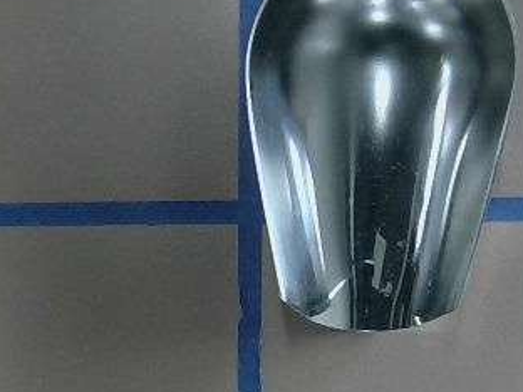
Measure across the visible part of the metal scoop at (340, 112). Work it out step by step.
Actual size: about 9.6 cm
Endpoints: (245, 112), (508, 112)
Size in the image = 508 - 245 = 263 px
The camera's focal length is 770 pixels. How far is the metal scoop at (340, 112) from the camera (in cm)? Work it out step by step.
Distance = focal length * actual size / size in the image = 770 * 9.6 / 263 = 28.1 cm
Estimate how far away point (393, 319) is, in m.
0.30
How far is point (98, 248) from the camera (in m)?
0.33
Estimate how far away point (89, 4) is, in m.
0.33
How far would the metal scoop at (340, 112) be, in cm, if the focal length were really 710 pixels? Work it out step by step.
Distance = focal length * actual size / size in the image = 710 * 9.6 / 263 = 25.9 cm
